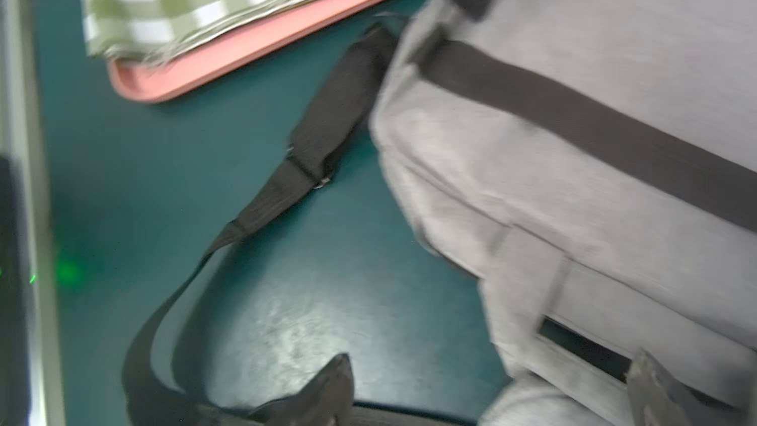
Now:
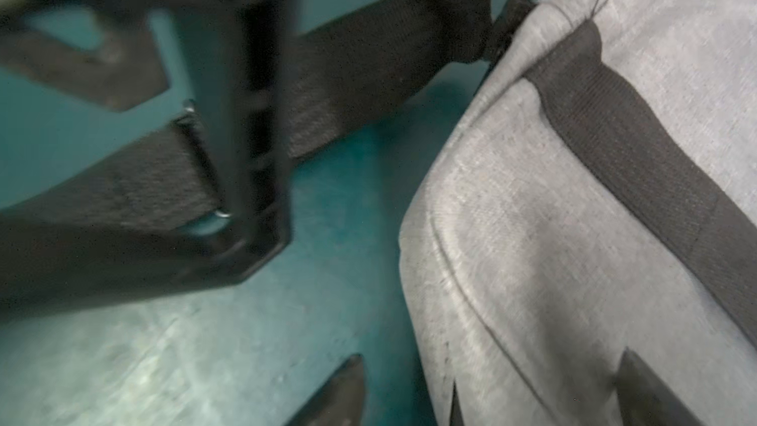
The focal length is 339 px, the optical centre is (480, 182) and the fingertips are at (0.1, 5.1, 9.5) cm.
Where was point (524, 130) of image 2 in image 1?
[413, 86]
